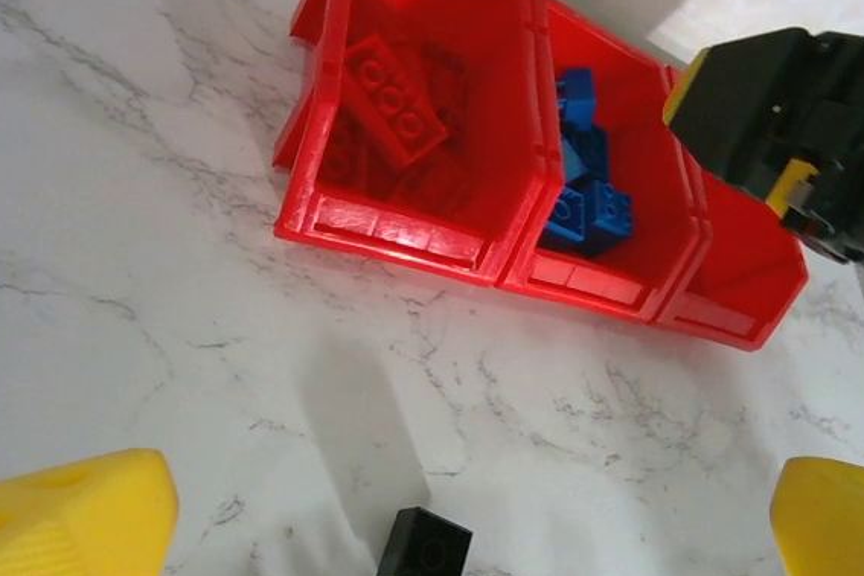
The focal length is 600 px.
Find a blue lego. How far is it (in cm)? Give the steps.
Pixel: (607, 203)
Edges: (604, 251), (608, 184)
Size in pixels = sqrt((608 - 604)^2 + (251 - 184)^2) = 67 px
True size ≈ 4.4 cm
Distance from the camera = focal length * true size / size in pixels = 600 * 4.4 / 67 = 39.4 cm
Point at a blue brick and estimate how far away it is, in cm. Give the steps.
Pixel: (576, 89)
Edges: (576, 69), (576, 127)
Size in pixels = 127 - 69 = 58 px
True size ≈ 3.8 cm
Distance from the camera = focal length * true size / size in pixels = 600 * 3.8 / 58 = 39.3 cm
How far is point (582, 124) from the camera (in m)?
0.409
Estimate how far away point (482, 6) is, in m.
0.355
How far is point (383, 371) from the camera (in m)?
0.306
